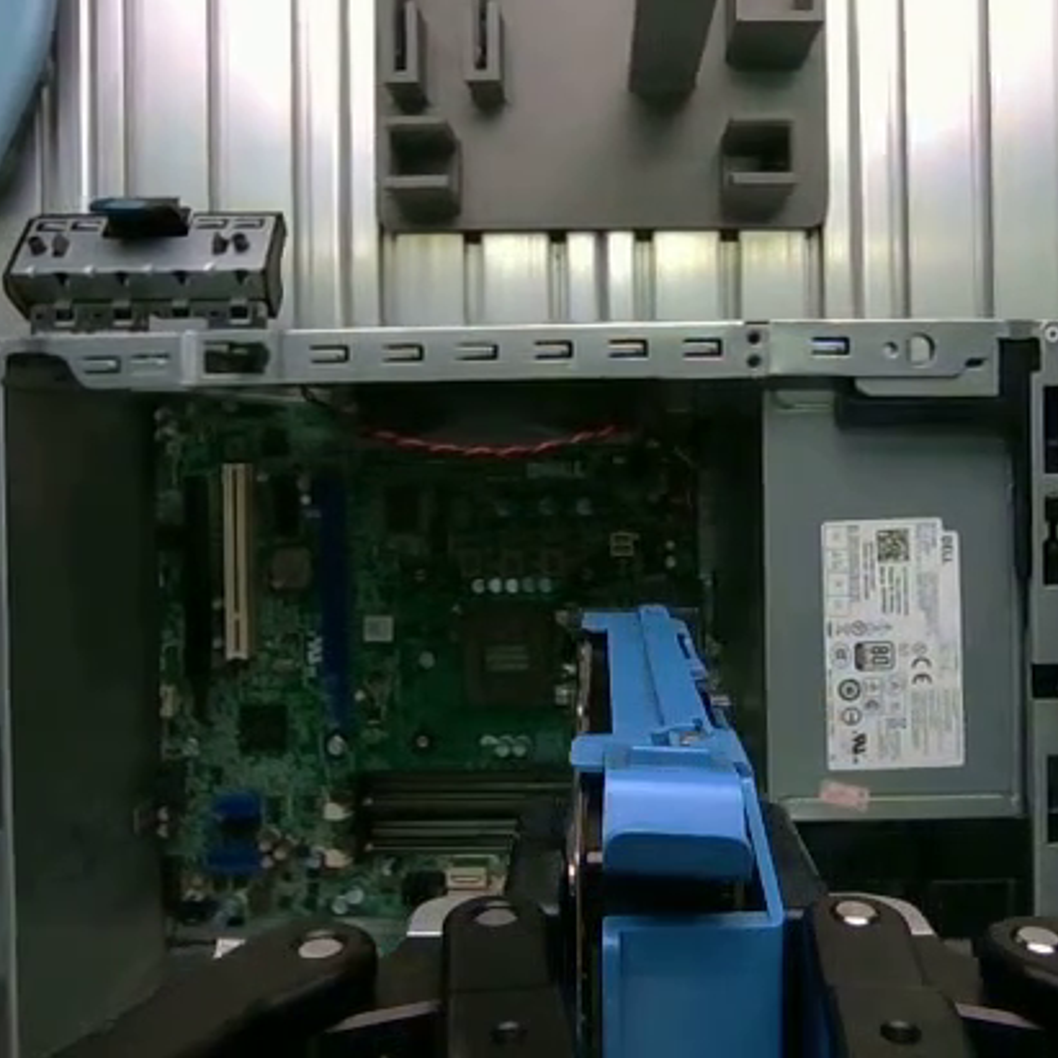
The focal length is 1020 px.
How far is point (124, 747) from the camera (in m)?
0.418
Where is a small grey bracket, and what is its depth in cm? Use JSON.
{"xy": [129, 263], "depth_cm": 34.0}
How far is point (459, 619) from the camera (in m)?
0.457
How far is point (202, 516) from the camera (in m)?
0.451
